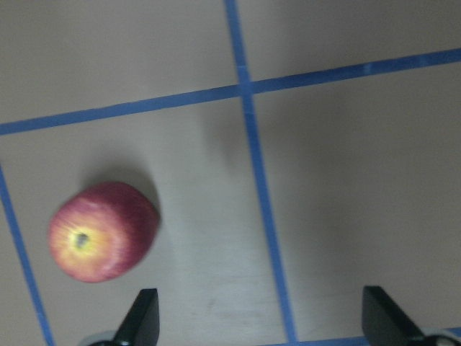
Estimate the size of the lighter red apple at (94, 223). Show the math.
Physical size ≈ 7.0 cm
Edge pixels: (70, 199), (135, 264)
Size in pixels = √((135 - 70)² + (264 - 199)²) = 92 px
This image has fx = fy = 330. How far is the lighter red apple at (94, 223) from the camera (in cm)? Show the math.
Depth = focal length × physical size / size in pixels = 330 × 7.0 / 92 = 25.1 cm
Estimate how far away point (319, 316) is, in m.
0.31
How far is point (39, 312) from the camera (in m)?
0.33
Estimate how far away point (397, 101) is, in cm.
26.8
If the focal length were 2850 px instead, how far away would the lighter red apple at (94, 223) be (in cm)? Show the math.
Depth = focal length × physical size / size in pixels = 2850 × 7.0 / 92 = 216.8 cm
